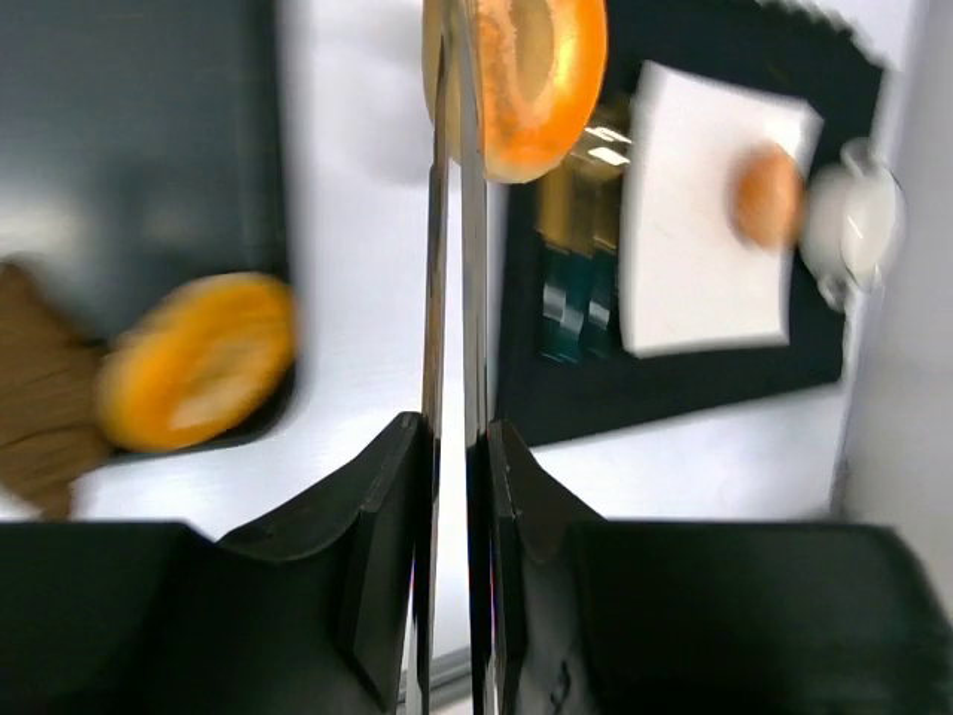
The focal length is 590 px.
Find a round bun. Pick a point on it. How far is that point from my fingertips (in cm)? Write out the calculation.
Where the fingertips would meet: pixel (452, 428), depth ≈ 14.9 cm
Round bun: pixel (769, 189), depth ≈ 46.6 cm
Ahead = object depth - fingertip depth = 46.6 - 14.9 = 31.7 cm
Right of the fingertips ≈ 24.1 cm
Down from the fingertips ≈ -15.6 cm
Distance = √(ahead² + right² + down²) = √(31.7² + 24.1² + (-15.6)²) = 42.8 cm
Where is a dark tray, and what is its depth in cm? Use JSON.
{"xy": [140, 148], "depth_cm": 28.3}
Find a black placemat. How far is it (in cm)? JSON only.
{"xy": [772, 48], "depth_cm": 50.5}
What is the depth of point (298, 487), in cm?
36.5
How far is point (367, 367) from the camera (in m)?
0.37
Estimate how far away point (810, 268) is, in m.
0.58
